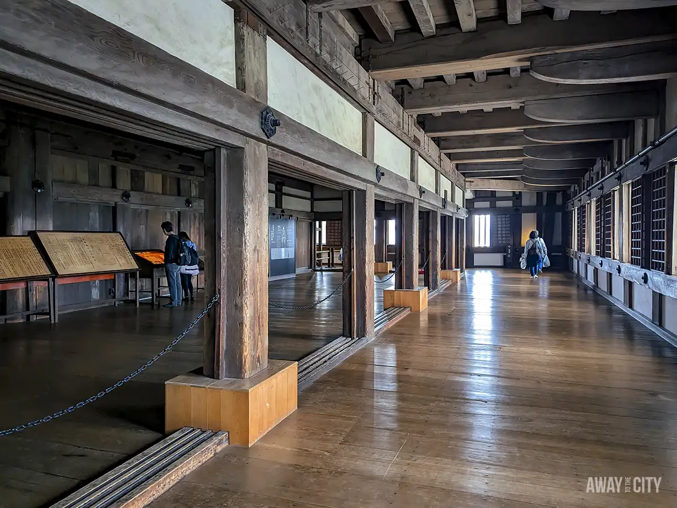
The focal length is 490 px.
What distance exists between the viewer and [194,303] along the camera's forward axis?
8.27m

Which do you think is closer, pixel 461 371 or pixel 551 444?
pixel 551 444

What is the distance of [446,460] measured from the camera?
2496 millimetres

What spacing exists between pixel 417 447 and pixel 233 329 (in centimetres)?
123

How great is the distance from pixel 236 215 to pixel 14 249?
470 cm

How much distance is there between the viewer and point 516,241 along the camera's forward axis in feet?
57.7

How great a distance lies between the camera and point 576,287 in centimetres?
1109

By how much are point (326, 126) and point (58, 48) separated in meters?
2.61

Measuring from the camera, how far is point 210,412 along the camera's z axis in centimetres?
273

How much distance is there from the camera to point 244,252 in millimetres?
2859

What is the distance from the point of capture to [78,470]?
238cm

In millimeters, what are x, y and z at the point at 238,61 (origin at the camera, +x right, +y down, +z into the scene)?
(-580, -1112, 2828)

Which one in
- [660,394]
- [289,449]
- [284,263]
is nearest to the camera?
[289,449]

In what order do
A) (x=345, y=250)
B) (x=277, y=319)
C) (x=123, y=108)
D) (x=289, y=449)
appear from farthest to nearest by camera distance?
(x=277, y=319) → (x=345, y=250) → (x=289, y=449) → (x=123, y=108)

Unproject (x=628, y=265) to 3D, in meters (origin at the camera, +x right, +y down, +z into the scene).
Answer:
(4.17, 0.16, 7.03)

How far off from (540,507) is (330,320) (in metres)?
4.65

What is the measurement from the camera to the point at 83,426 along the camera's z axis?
9.69 ft

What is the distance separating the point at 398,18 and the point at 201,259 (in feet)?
22.5

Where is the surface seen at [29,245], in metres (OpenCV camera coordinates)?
(-3.99, -0.11, 6.31)

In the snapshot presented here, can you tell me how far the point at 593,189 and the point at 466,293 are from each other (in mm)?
3465

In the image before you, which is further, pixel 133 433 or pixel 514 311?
pixel 514 311

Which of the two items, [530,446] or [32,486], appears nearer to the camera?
[32,486]

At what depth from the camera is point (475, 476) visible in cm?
232
